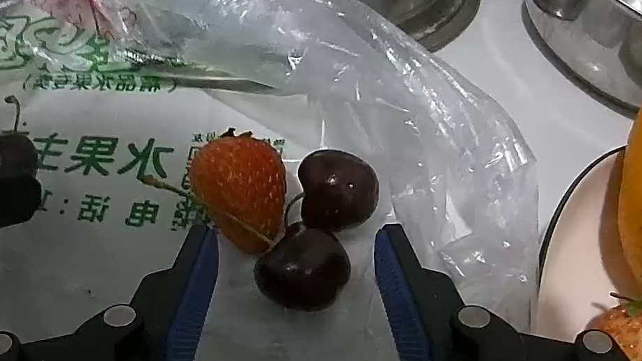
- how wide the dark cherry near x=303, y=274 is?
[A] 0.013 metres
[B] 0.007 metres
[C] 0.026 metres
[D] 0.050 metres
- [C]
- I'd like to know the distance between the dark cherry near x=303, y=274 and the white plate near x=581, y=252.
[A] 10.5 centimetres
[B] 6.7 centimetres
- [A]
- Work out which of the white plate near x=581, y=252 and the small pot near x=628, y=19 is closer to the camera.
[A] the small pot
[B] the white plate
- [B]
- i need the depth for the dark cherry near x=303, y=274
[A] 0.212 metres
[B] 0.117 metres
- [B]
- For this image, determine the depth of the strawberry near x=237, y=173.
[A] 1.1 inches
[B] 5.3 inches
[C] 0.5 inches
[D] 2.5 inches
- [B]
